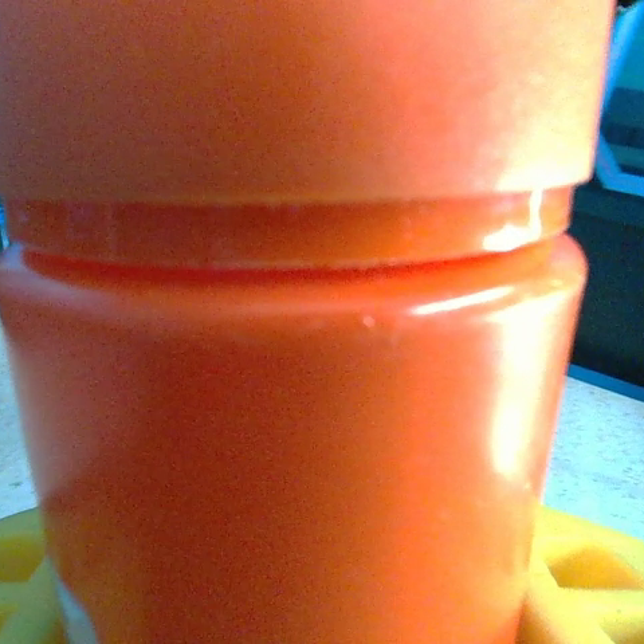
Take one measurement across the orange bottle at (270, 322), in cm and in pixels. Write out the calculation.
Real size ≈ 5.4 cm
Edge pixels: (3, 322), (574, 322)
Size in pixels = 574 − 3 = 571 px
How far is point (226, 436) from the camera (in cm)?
4.1
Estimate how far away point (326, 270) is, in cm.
4.1
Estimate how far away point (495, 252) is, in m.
0.04
